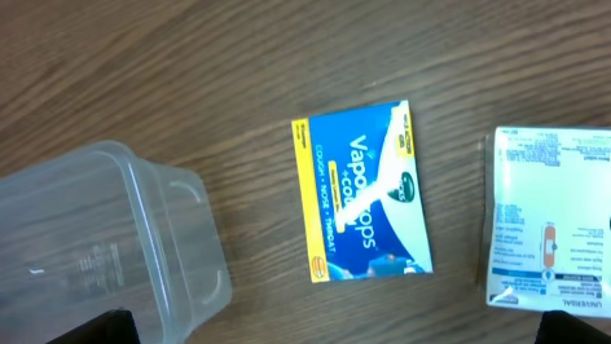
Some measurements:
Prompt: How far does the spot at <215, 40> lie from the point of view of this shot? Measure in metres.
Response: 0.340 metres

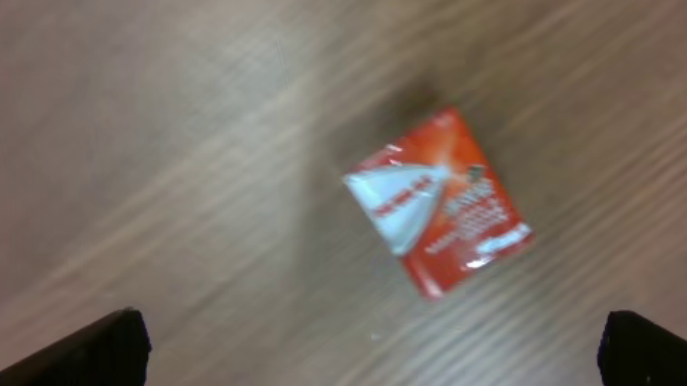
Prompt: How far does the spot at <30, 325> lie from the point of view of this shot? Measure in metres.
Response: 0.305 metres

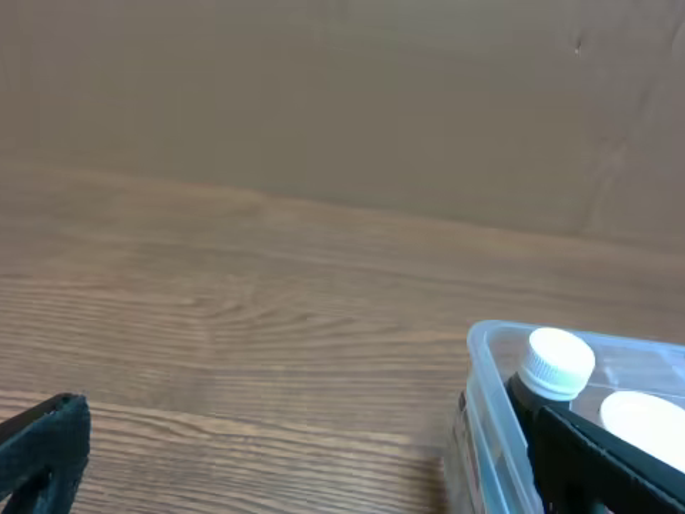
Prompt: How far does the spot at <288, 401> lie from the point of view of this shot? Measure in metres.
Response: 0.313 metres

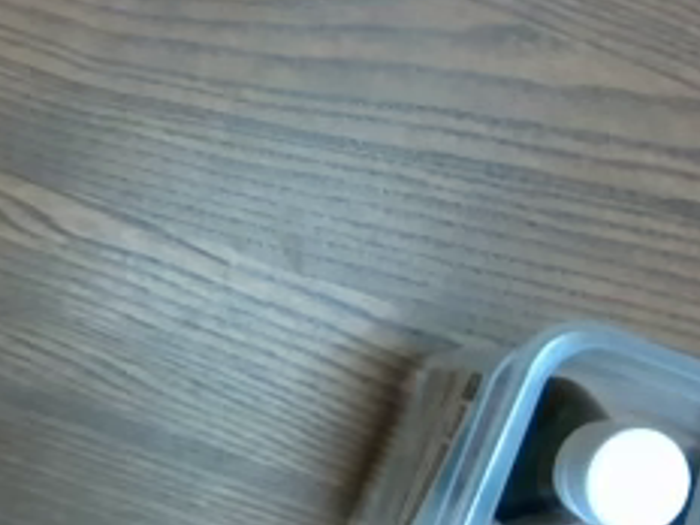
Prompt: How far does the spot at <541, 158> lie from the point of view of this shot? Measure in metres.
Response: 0.409 metres

